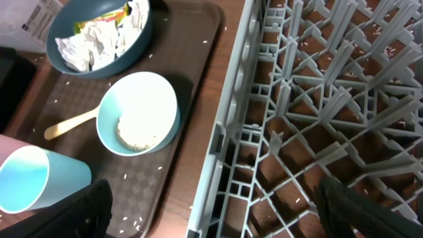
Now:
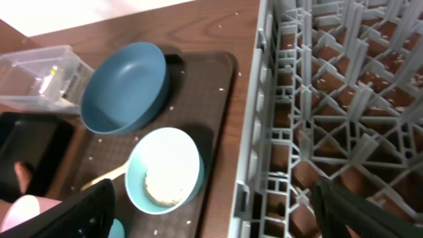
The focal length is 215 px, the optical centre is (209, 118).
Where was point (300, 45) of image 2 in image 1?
[290, 4]
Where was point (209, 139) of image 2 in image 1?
[188, 90]
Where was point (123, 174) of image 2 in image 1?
[94, 119]
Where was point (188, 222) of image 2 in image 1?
[160, 168]
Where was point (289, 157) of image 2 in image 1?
[265, 111]
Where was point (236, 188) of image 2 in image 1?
[214, 129]
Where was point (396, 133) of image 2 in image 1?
[363, 97]
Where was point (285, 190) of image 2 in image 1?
[257, 142]
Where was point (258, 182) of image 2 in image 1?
[233, 131]
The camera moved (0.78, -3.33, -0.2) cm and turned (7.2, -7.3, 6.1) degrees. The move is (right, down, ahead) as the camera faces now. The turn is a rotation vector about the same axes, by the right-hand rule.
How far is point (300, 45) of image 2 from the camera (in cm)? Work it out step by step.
In image 1: (290, 4)
Lens distortion: small
With the camera's turn undone = (290, 4) rotated by (-7.2, 7.3, -6.1) degrees = (306, 23)
Parallax in y = 23 - 45 = -22 px
Pixels from centre = 23 - 118 = -95 px
Depth = (focal length * move down - pixels from centre * move ahead) / parallax = (215 * (-3.33) - (-95) * (-0.2)) / (-22) = (-715.95 - 19) / (-22) = -734.95 / (-22) = 33.4 cm
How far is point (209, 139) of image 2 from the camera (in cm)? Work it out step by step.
In image 1: (188, 90)
Lens distortion: small
With the camera's turn undone = (188, 90) rotated by (-7.2, 7.3, -6.1) degrees = (214, 118)
Parallax in y = 118 - 139 = -21 px
Pixels from centre = 118 - 118 = 0 px
Depth = (focal length * move down - pixels from centre * move ahead) / parallax = (215 * (-3.33) - 0 * (-0.2)) / (-21) = (-715.95 - 0) / (-21) = -715.95 / (-21) = 34.1 cm
